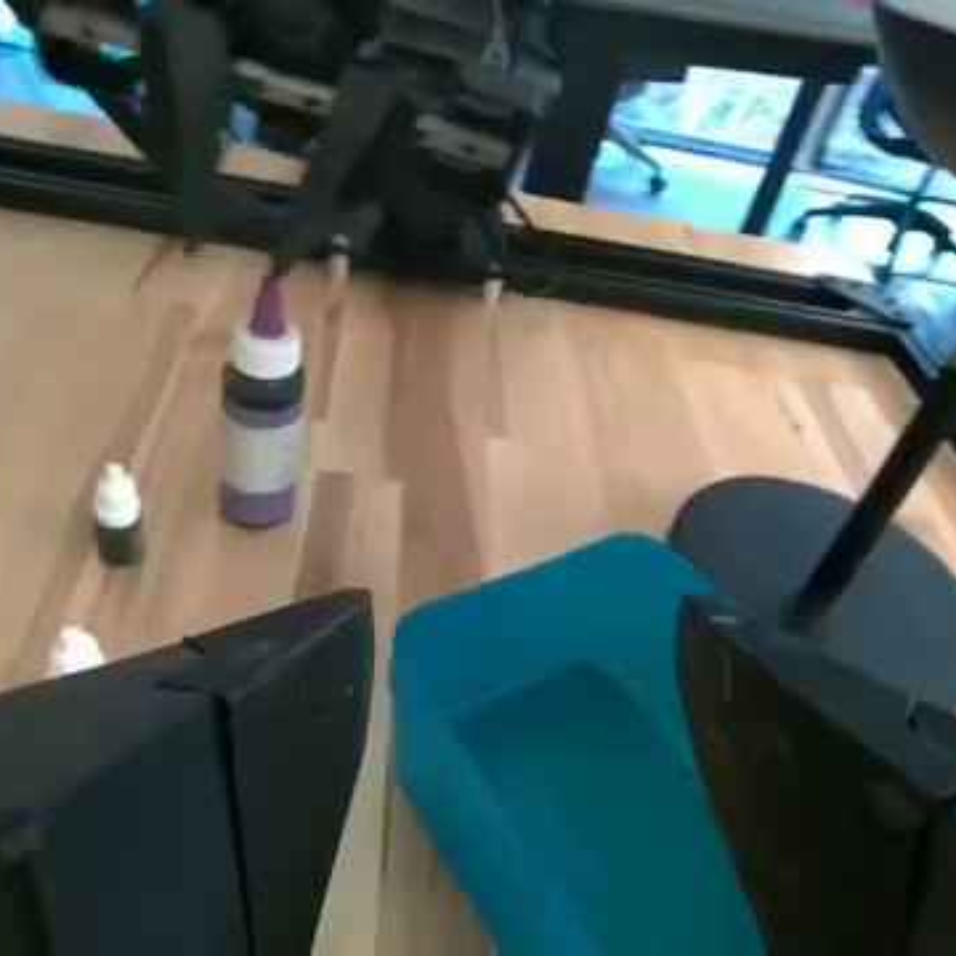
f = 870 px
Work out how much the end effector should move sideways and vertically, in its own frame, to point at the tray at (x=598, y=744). Right by 1.8 in, down by 6.1 in.
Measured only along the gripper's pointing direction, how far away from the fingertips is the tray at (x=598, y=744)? Roughly 7.1 in.
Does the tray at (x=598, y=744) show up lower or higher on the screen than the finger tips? Lower.
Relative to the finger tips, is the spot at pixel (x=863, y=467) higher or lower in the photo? Higher.
